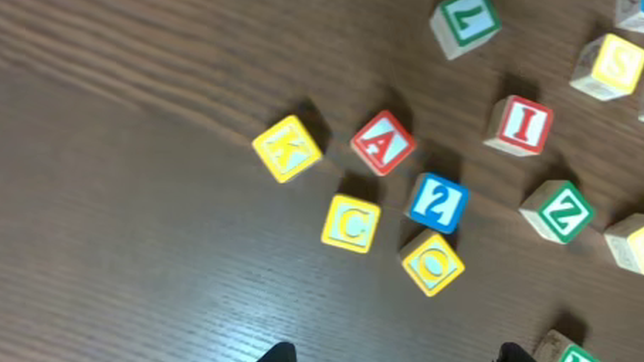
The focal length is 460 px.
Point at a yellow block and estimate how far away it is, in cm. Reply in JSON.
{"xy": [285, 148], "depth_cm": 27.2}
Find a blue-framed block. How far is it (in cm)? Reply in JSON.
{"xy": [440, 196], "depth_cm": 28.4}
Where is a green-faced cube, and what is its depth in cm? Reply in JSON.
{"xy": [465, 26], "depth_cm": 27.9}
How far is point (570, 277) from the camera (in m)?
0.328
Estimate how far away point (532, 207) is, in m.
0.302
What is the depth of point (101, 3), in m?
0.285
